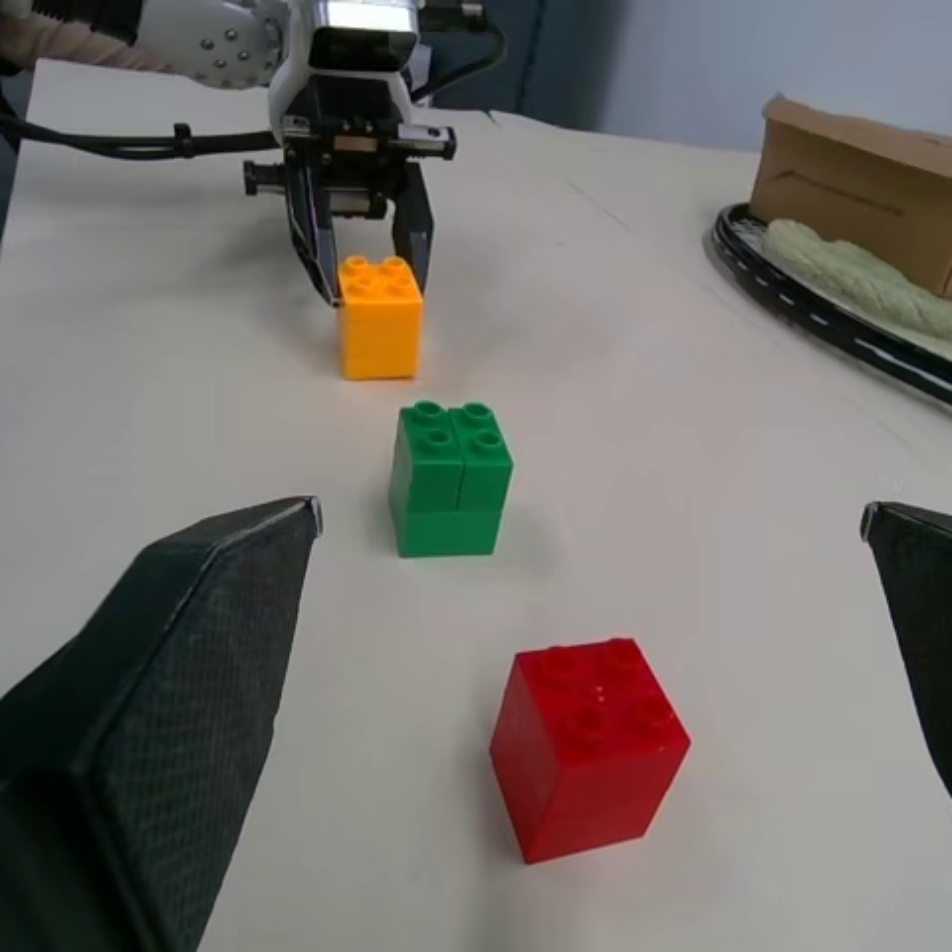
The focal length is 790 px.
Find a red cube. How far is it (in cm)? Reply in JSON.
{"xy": [592, 744], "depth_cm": 15.9}
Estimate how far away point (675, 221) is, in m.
0.625
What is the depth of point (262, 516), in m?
0.085
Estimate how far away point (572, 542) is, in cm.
26.6
